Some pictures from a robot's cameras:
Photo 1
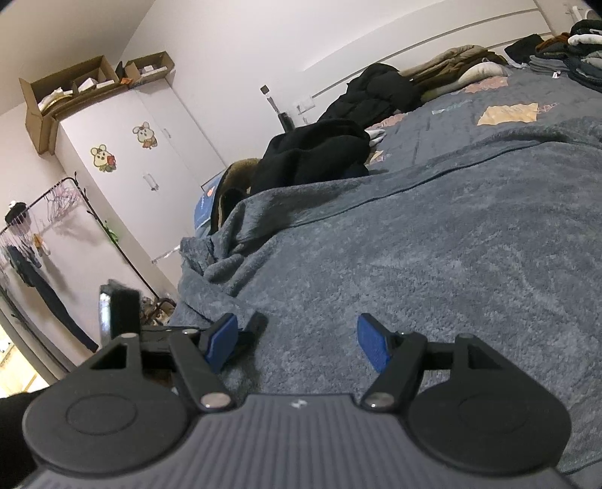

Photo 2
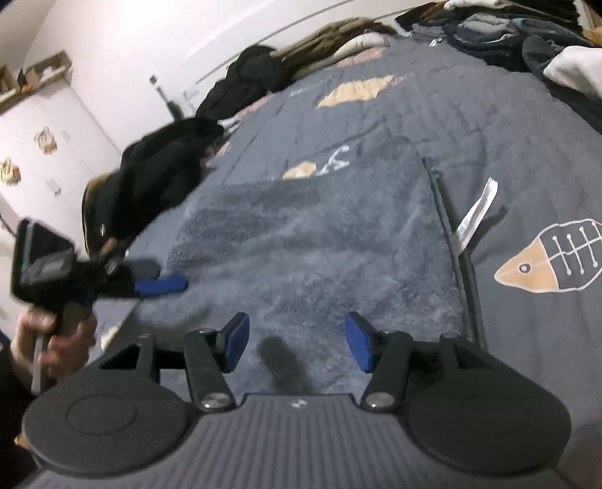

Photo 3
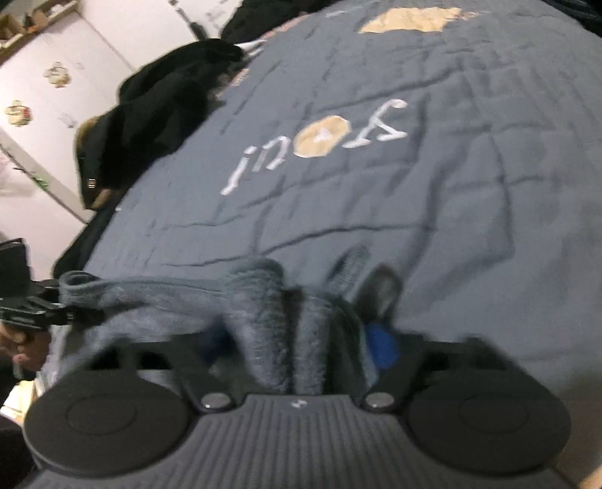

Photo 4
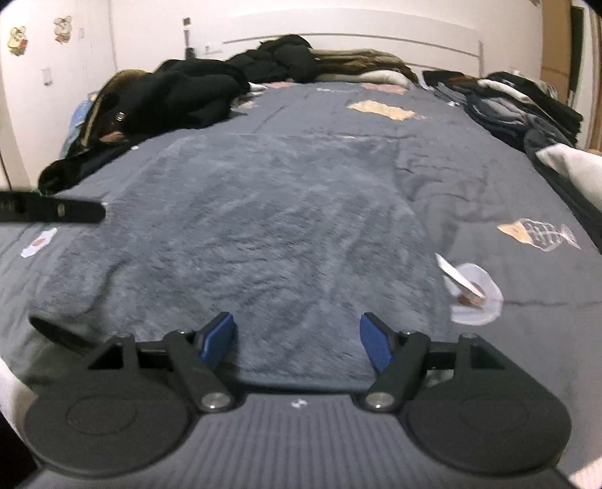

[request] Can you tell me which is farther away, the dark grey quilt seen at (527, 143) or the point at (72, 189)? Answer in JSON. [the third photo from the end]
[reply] {"value": "point at (72, 189)"}
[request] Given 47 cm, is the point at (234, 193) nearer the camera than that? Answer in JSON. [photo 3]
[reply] {"value": true}
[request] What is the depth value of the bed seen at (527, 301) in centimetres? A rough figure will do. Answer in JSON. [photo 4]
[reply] {"value_cm": 18}
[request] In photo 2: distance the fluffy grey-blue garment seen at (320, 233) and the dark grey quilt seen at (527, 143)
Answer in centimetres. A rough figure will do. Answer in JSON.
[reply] {"value_cm": 25}
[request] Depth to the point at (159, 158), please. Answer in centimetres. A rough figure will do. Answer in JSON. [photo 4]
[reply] {"value_cm": 31}
